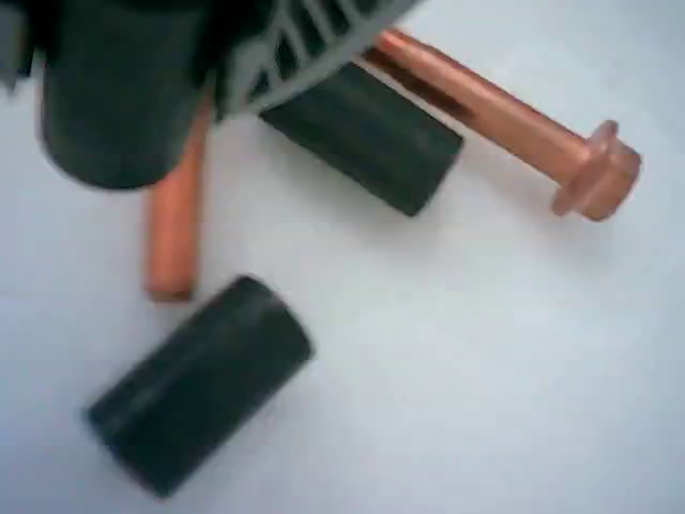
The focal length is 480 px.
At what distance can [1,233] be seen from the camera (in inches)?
8.21

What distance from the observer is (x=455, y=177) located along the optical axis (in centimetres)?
18.8

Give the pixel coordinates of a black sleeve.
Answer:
(108, 102)

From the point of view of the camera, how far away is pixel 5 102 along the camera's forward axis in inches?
7.52

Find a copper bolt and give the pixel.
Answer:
(503, 119)

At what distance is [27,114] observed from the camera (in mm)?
192
